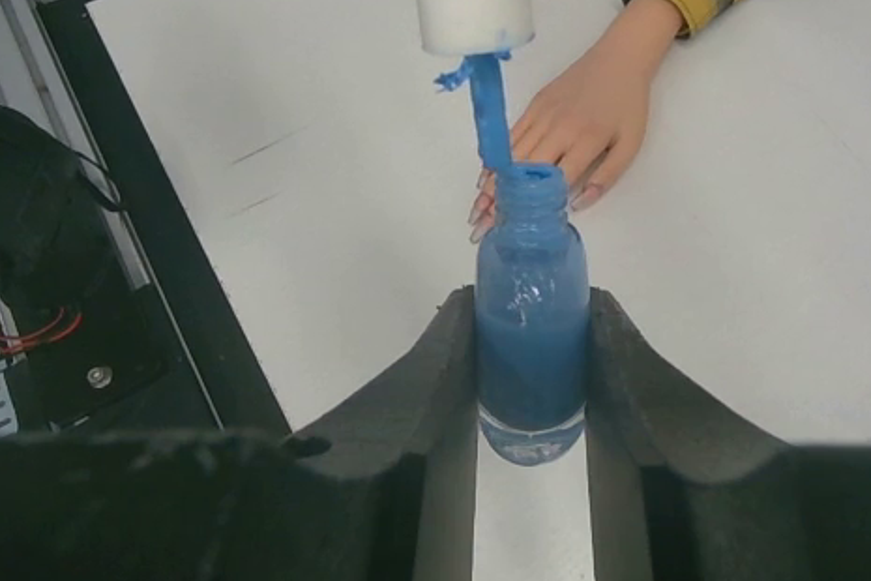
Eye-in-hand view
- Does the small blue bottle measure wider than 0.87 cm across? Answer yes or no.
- yes
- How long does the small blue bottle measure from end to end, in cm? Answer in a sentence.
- The length of the small blue bottle is about 5.3 cm.
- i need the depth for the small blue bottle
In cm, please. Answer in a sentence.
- From the lens, the small blue bottle is about 11.8 cm away.
